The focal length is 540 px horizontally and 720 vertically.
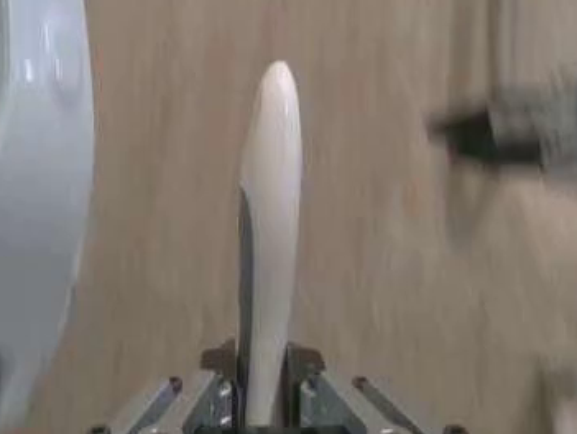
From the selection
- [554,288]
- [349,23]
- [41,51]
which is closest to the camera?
[41,51]

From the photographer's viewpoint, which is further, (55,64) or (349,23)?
(349,23)

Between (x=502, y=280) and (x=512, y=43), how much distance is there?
0.652 feet

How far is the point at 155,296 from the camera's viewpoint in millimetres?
702

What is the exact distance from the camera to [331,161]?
660 mm

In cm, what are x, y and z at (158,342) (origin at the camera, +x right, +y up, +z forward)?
(-17.0, -12.3, 68.7)

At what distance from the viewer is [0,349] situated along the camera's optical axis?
361 mm

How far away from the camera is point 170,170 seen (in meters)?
0.718

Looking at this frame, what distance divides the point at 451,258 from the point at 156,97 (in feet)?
1.367

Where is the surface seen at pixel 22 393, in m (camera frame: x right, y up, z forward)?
(-0.204, -0.102, 0.394)

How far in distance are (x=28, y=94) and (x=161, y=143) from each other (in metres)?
0.393

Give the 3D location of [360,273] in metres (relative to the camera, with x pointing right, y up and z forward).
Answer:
(0.084, -0.050, 0.639)

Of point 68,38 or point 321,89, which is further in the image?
point 321,89

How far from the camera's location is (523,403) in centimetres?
58.5

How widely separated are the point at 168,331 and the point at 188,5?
1.105 ft

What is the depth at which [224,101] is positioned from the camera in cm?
70.6

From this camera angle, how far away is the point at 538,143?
28.6 cm

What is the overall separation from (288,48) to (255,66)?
48 mm

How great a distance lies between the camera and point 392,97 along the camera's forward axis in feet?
2.127

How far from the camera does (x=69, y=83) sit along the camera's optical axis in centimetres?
36.7

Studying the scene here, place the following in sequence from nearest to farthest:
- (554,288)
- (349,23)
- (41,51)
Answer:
1. (41,51)
2. (554,288)
3. (349,23)

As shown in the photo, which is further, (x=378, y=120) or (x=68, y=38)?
(x=378, y=120)

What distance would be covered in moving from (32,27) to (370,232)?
0.417m
